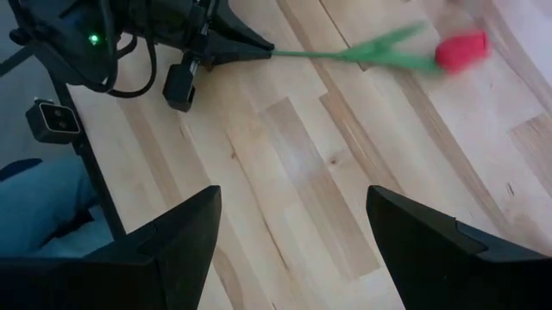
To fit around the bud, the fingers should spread 37 mm.
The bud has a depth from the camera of 289 mm.
